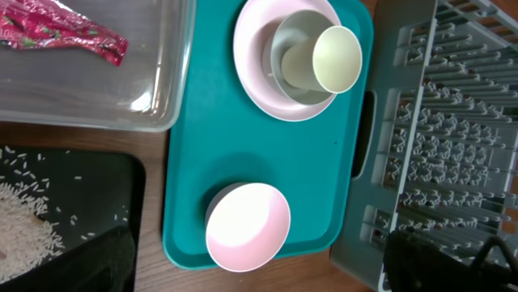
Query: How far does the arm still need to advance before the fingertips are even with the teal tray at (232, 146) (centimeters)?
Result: 25.6 cm
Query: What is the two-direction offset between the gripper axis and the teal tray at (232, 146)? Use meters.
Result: left 0.038 m; down 0.087 m
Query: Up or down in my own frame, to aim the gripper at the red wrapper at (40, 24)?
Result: up
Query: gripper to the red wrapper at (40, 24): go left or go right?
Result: left
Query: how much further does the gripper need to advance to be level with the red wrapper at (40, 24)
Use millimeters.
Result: 183 mm
